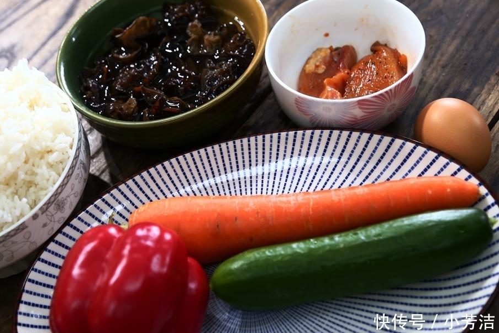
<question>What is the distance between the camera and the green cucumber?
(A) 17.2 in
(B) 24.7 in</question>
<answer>A</answer>
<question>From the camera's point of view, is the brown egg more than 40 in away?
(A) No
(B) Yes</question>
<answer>A</answer>
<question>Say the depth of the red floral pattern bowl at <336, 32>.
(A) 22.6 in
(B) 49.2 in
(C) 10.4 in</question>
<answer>A</answer>
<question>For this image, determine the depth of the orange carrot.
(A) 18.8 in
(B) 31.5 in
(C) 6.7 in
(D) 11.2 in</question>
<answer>A</answer>
